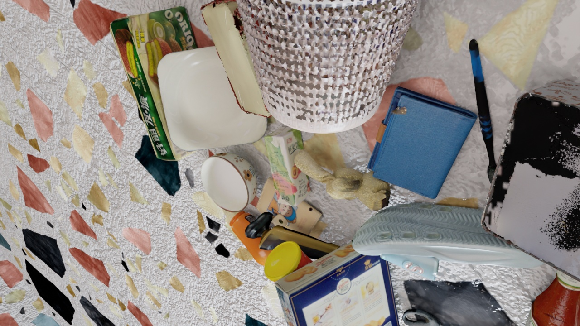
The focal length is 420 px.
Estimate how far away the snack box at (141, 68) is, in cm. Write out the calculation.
Edges: (141, 14), (188, 155)
True size ≈ 25.4 cm
Size in pixels = √((188 − 141)² + (155 − 14)²) = 149 px
Depth = focal length × true size / size in pixels = 420 × 25.4 / 149 = 71.6 cm
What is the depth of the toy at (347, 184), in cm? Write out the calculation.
Edges: (293, 162), (390, 193)
True size ≈ 15.2 cm
Size in pixels = √((390 − 293)² + (193 − 162)²) = 102 px
Depth = focal length × true size / size in pixels = 420 × 15.2 / 102 = 62.6 cm
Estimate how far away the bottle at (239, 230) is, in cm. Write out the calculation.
Edges: (224, 210), (265, 261)
True size ≈ 12.6 cm
Size in pixels = √((265 − 224)² + (261 − 210)²) = 65 px
Depth = focal length × true size / size in pixels = 420 × 12.6 / 65 = 81.4 cm
